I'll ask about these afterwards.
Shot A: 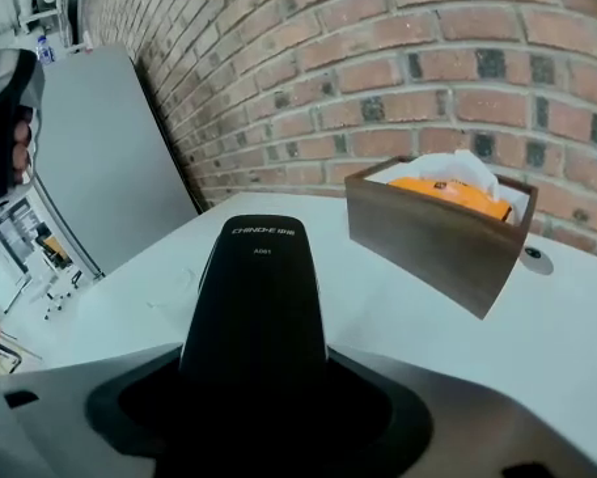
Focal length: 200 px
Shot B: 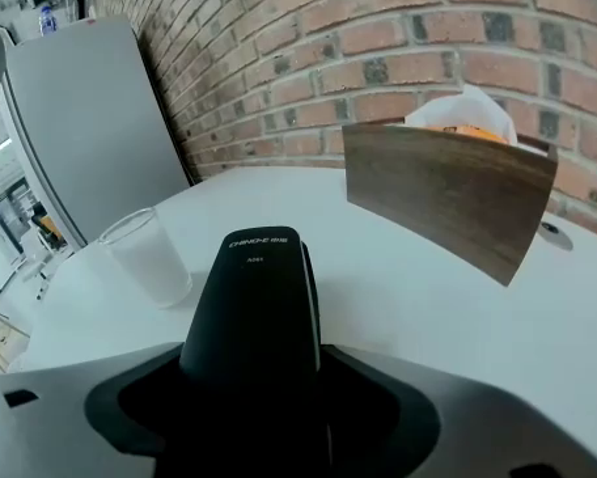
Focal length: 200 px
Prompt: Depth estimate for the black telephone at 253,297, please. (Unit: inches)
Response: About 3.4in.

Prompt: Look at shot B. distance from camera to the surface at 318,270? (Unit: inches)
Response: About 7.0in.

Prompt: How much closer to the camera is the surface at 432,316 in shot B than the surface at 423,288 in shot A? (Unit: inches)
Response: 3.3in.

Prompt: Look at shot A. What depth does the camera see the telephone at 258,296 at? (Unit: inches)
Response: About 3.8in.

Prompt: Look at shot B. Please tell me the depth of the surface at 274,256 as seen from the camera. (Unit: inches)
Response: About 4.1in.

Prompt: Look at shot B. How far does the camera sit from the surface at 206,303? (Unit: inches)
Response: About 3.2in.

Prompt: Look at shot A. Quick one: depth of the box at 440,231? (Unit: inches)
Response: About 6.8in.

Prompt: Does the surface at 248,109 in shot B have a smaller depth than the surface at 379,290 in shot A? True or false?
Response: False.

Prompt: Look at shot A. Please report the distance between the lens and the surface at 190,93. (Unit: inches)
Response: About 20.3in.

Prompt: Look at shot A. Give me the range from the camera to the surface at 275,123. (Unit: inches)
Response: About 17.2in.

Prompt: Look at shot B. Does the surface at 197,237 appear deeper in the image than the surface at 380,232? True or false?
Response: True.

